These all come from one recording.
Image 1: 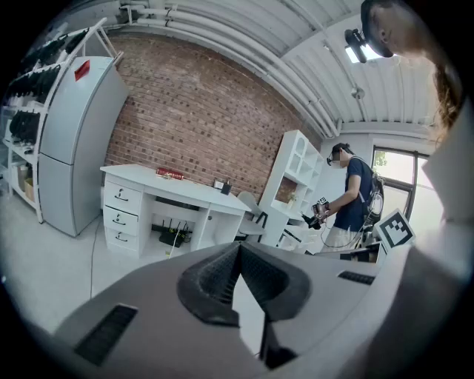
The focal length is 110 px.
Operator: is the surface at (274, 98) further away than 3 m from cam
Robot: no
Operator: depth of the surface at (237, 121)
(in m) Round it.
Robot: 1.3 m
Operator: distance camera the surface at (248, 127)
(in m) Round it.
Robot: 1.4 m
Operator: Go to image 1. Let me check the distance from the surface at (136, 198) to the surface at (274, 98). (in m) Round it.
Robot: 2.1 m
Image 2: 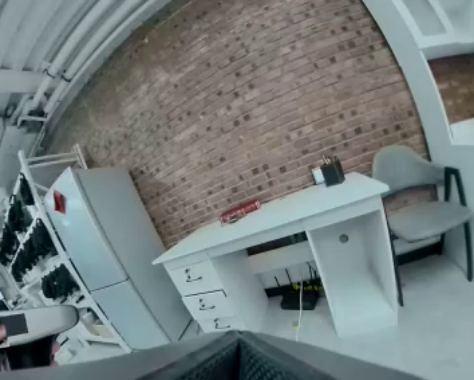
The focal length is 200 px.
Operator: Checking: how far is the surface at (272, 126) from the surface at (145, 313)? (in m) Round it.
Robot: 1.5 m
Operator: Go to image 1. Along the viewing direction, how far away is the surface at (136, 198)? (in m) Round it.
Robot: 0.6 m
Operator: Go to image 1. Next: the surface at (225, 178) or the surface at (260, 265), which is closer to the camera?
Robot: the surface at (260, 265)
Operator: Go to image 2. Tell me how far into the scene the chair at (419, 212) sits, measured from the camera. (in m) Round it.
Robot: 0.9 m
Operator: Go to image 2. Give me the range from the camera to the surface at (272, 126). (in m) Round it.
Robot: 1.3 m
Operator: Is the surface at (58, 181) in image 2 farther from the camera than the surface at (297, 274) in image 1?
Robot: yes
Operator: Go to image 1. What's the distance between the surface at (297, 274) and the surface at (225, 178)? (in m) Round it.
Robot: 1.4 m
